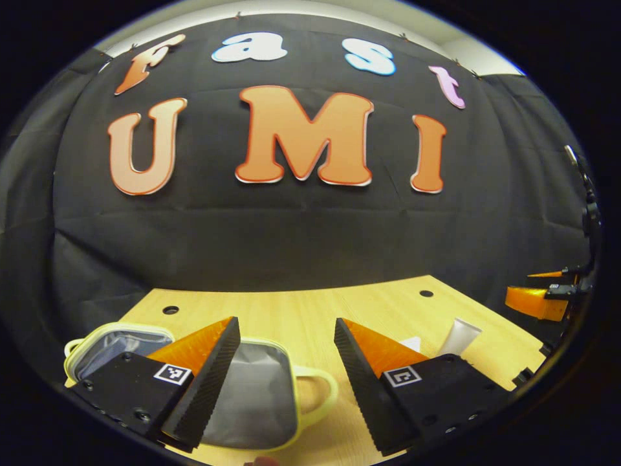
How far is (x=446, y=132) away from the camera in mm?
615

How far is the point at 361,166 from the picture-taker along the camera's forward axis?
23.02 inches

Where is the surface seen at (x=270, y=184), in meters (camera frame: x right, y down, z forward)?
(-0.111, -0.156, 0.557)

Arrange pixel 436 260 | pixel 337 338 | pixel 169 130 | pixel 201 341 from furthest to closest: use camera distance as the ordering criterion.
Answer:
pixel 436 260 → pixel 169 130 → pixel 337 338 → pixel 201 341

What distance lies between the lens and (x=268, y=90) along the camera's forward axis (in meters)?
0.452

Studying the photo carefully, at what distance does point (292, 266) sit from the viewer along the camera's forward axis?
25.39 inches

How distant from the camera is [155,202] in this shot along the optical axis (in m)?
0.501

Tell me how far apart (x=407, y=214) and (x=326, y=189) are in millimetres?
316

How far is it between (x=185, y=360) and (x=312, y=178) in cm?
56.7

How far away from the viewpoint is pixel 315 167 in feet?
1.849

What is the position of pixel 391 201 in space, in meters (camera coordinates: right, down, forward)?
(0.271, -0.119, 0.651)

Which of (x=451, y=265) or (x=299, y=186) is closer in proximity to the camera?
(x=299, y=186)

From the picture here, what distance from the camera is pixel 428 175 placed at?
25.54 inches

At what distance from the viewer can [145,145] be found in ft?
1.393

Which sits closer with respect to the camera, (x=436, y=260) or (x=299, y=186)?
(x=299, y=186)

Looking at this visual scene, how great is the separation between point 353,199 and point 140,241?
0.722 m

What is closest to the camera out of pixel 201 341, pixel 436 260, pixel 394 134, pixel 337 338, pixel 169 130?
pixel 201 341

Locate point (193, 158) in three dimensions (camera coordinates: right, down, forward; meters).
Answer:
(-0.322, -0.240, 0.478)

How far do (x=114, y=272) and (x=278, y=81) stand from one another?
3.039 feet

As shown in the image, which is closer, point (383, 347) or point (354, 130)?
point (383, 347)

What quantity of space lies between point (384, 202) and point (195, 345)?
26.20 inches

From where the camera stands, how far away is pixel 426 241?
73.0cm

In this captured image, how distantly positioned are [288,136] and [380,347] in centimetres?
56.9
